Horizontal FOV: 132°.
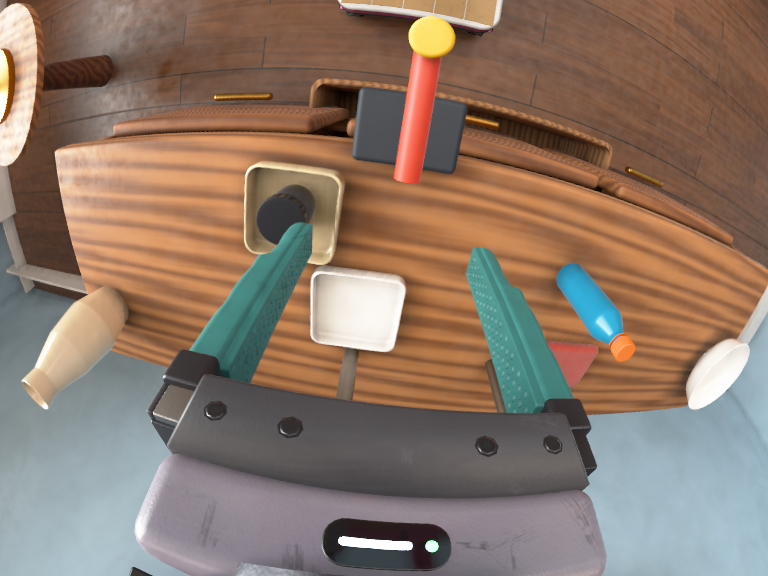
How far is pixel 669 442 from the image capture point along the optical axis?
4.218 feet

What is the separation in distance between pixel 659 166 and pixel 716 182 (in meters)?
0.494

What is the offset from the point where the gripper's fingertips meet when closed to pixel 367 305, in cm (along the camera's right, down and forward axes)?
(-3.2, 4.9, 39.5)

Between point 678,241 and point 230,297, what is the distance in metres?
0.733

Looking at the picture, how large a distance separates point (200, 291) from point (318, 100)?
58.7 centimetres

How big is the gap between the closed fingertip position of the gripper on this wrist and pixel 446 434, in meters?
0.119

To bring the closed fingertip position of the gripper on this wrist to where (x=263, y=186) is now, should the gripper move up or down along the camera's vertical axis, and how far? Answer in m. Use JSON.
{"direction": "up", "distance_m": 0.131}

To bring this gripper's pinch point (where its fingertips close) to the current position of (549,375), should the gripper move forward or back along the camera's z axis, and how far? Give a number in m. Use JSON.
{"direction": "back", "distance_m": 0.079}

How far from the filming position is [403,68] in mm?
985

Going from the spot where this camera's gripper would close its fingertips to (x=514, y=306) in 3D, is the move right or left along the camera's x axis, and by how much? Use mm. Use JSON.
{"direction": "right", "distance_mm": 45}

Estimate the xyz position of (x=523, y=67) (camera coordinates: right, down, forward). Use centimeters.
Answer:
(50.6, -80.0, 94.6)

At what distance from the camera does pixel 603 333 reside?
38.6 centimetres

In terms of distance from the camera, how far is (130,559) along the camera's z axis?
0.614 metres

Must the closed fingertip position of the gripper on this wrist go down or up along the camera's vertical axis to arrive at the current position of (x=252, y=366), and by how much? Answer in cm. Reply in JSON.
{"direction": "down", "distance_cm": 4.4}

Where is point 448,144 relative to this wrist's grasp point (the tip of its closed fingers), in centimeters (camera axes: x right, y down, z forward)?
(7.9, -16.5, 22.8)

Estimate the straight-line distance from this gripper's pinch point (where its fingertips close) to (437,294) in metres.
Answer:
0.395

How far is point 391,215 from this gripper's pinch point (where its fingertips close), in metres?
0.325

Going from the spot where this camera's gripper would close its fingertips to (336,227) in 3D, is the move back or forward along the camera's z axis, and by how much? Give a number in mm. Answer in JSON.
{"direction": "forward", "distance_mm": 290}

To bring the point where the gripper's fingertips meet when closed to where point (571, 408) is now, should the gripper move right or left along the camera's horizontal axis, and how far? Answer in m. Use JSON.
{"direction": "right", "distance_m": 0.047}

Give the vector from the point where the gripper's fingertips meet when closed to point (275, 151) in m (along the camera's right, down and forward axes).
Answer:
(-0.159, -0.176, 0.264)
